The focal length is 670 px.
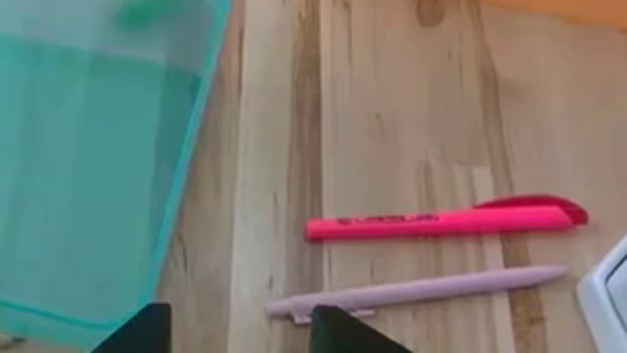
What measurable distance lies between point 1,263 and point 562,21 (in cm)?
34.7

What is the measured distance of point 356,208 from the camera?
1.137ft

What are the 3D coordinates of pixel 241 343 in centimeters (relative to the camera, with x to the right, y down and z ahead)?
(-3.3, 7.7, 30.2)

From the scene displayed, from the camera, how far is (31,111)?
1.126 ft

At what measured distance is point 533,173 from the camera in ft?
1.22

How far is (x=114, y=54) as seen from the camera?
36.9cm

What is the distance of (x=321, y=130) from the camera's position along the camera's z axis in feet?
1.20

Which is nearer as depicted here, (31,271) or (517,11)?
(31,271)

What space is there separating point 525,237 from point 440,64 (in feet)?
0.36

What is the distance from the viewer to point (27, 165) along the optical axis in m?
0.33

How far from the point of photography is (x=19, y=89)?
34.9 cm

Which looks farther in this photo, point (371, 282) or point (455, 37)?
point (455, 37)

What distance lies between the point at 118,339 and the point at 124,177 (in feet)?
0.84

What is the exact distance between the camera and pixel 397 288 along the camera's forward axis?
1.056 ft

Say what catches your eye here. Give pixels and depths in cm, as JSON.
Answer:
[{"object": "pink pen", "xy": [445, 218], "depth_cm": 34.0}]

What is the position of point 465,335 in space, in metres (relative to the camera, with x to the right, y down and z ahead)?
(0.069, 0.074, 0.321)

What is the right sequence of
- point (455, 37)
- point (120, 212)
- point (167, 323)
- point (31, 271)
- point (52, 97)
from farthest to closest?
point (455, 37) > point (52, 97) > point (120, 212) > point (31, 271) > point (167, 323)

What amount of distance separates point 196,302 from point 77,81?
0.475ft
